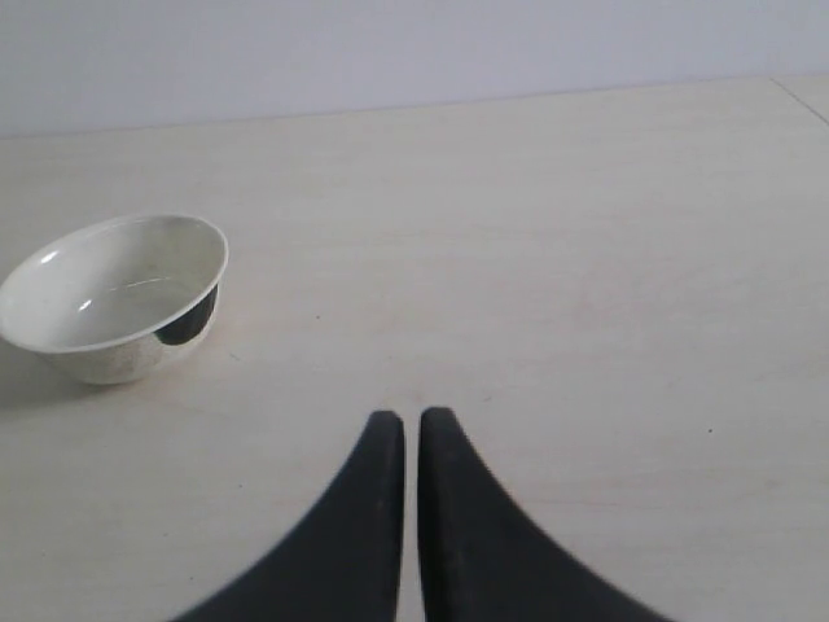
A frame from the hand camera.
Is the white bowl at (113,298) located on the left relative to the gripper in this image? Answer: Yes.
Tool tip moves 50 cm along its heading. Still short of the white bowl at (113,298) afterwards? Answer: No.
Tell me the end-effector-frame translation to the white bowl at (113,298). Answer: Left: 18.8 cm / down: 8.0 cm / forward: 28.3 cm.
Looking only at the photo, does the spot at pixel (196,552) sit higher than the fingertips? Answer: No.
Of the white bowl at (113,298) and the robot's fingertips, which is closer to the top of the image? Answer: The white bowl at (113,298).
